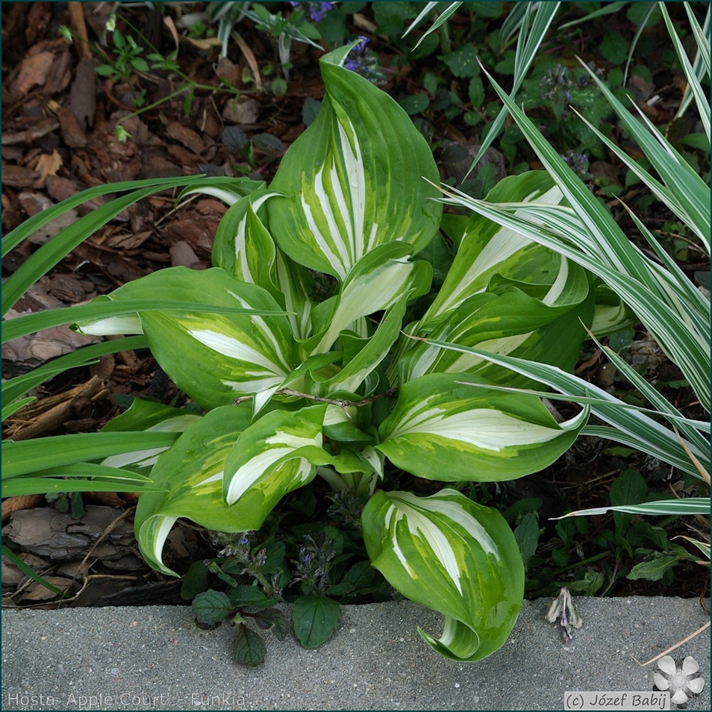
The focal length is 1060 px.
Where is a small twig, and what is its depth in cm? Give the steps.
Pixel: (325, 399)
Opposite edges: (236, 398), (396, 392)
Apparent size = √((396 - 236)² + (398 - 392)²) = 160 px
Physical size ≈ 8.4 cm
Distance from the camera = focal length × physical size / apparent size = 1060 × 8.4 / 160 = 55.6 cm
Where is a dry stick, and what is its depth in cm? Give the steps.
Pixel: (92, 550)
Opposite edges: (58, 607), (129, 507)
Apparent size = √((129 - 58)² + (607 - 507)²) = 123 px
Physical size ≈ 7.2 cm
Distance from the camera = focal length × physical size / apparent size = 1060 × 7.2 / 123 = 62.0 cm
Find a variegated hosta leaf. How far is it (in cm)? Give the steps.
Pixel: (352, 178)
Opposite edges: (332, 274), (348, 48)
Apparent size = √((348 - 332)² + (274 - 48)²) = 227 px
Physical size ≈ 12.8 cm
Distance from the camera = focal length × physical size / apparent size = 1060 × 12.8 / 227 = 59.8 cm
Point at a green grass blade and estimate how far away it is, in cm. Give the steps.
Pixel: (620, 283)
Opposite edges: (443, 191), (707, 361)
Apparent size = √((707 - 443)² + (361 - 191)²) = 314 px
Physical size ≈ 15.5 cm
Distance from the camera = focal length × physical size / apparent size = 1060 × 15.5 / 314 = 52.3 cm
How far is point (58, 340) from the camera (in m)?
0.695
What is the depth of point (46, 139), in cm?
81.2
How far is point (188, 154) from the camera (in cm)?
80.6
